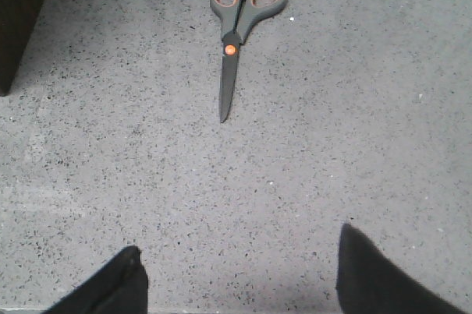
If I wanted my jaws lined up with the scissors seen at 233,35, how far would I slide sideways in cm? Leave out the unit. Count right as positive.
-0.9
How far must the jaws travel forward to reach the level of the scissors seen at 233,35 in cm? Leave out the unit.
30.2
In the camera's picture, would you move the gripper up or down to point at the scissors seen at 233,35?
up
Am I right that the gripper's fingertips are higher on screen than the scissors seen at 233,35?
no
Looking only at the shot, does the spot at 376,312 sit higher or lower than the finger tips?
lower
